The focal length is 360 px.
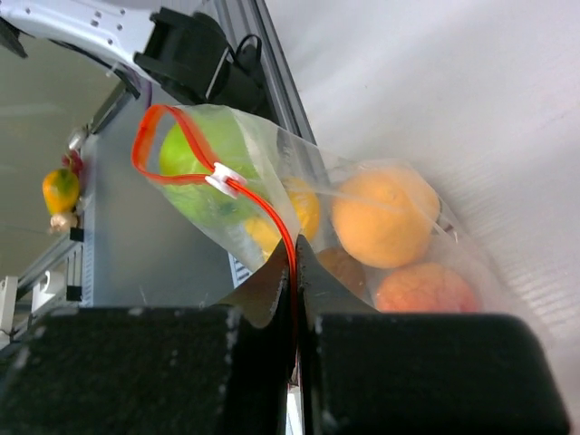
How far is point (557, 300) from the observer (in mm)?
239

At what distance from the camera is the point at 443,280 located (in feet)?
0.888

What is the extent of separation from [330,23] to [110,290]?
522 millimetres

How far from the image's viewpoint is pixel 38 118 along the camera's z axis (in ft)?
3.019

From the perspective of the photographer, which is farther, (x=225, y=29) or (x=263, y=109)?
(x=225, y=29)

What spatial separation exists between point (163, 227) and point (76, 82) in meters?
0.575

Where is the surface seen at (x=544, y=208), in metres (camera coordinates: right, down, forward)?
(0.184, -0.008, 0.257)

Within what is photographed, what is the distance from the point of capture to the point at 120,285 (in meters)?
0.564

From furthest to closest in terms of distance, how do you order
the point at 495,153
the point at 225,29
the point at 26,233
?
the point at 26,233, the point at 225,29, the point at 495,153

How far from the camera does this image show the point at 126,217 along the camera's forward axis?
60.0 cm

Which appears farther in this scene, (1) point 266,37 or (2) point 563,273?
(1) point 266,37

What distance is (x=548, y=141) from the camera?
26.7 centimetres

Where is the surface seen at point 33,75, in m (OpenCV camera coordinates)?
(-0.624, -0.344, 0.839)

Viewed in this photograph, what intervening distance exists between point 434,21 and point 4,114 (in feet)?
3.343

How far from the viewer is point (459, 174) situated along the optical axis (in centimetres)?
30.2

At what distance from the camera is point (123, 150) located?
0.653 meters

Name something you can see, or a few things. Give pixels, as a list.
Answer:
- white slider (221, 177)
- zipper (282, 225)

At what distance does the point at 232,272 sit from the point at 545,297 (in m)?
0.317
